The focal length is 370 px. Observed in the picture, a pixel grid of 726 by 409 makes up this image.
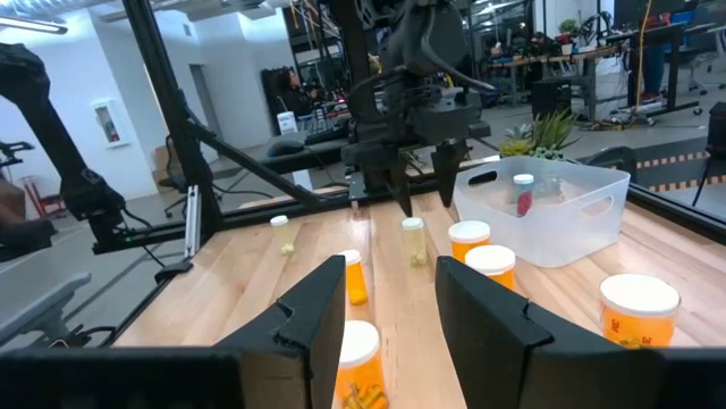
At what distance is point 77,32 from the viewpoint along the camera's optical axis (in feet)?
12.738

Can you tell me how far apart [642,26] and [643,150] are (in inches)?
51.76

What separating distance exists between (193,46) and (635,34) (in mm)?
4771

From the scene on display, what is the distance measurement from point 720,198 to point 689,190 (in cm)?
14.9

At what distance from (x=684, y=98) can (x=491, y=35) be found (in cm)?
199.0

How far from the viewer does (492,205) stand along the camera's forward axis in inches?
23.09

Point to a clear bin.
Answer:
(567,216)

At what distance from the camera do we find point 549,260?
41.8 centimetres

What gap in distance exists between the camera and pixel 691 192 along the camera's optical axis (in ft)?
6.750

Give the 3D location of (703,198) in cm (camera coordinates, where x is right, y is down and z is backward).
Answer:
(189.1, -4.5, -200.4)

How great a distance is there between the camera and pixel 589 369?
4.6cm

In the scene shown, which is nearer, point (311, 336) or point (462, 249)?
point (311, 336)

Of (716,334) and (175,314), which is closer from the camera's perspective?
(716,334)

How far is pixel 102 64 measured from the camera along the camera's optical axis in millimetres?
3988

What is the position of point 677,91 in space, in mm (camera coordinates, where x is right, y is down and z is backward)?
(3136, -1134, -3596)

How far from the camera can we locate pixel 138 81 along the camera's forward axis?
14.360 ft

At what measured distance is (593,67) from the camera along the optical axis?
361.9 cm

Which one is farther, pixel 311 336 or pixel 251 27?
pixel 251 27
